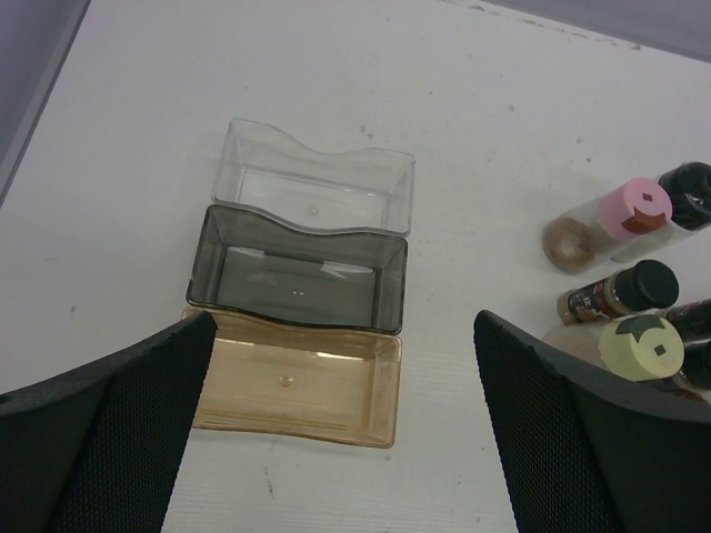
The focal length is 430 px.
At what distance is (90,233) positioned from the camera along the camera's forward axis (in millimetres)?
371

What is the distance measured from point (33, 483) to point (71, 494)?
0.034ft

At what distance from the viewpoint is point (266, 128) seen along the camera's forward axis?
0.429 m

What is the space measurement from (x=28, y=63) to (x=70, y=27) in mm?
57

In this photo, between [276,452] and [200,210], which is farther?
[200,210]

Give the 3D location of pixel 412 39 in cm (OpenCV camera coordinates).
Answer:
(5.9, -27.2, 50.7)

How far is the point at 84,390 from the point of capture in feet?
0.265

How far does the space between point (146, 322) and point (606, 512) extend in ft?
1.177

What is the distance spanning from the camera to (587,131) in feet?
1.686

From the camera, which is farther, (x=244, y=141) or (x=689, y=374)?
(x=244, y=141)

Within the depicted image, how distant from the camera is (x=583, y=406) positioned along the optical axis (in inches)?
3.18

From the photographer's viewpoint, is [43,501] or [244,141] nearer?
[43,501]

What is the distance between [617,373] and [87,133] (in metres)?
0.503

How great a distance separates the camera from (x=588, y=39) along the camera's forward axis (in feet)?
1.858

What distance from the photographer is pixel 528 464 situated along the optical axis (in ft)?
0.335

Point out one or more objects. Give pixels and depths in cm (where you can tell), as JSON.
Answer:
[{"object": "amber tray", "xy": [293, 383], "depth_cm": 36.3}, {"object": "rack", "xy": [344, 324]}, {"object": "pink-lidded jar", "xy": [637, 207], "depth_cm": 35.5}, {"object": "smoky grey tray", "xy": [293, 267], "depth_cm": 39.4}, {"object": "clear tray", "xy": [318, 178]}]

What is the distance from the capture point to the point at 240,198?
1.337 feet

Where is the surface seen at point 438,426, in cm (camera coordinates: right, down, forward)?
(6.6, 13.7, 37.8)
